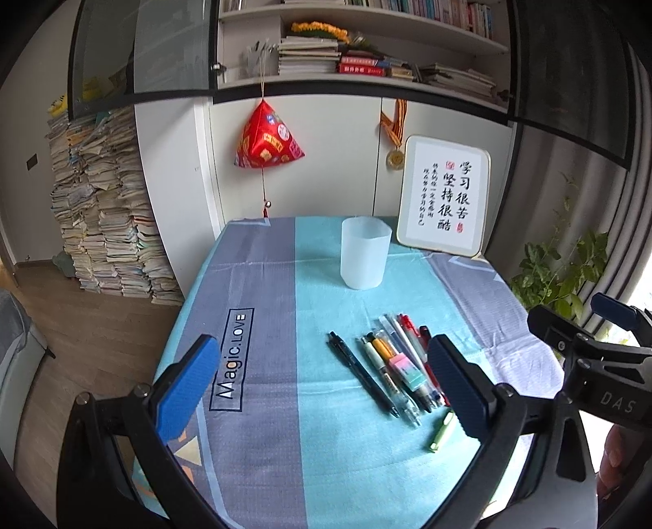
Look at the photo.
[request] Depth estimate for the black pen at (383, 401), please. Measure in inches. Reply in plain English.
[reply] Looking through the camera, the black pen at (383, 401) is about 10in away.
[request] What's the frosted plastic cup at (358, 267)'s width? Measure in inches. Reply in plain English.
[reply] The physical width of the frosted plastic cup at (358, 267) comes out to 3in.
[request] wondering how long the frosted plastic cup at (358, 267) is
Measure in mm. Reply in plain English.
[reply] In the real world, the longest dimension of the frosted plastic cup at (358, 267) is about 116mm.
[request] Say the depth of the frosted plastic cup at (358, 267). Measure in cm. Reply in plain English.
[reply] From where the picture was taken, the frosted plastic cup at (358, 267) is about 37cm away.
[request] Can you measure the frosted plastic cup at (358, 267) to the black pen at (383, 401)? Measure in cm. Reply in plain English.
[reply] A straight line from the frosted plastic cup at (358, 267) to the black pen at (383, 401) would be 20cm long.
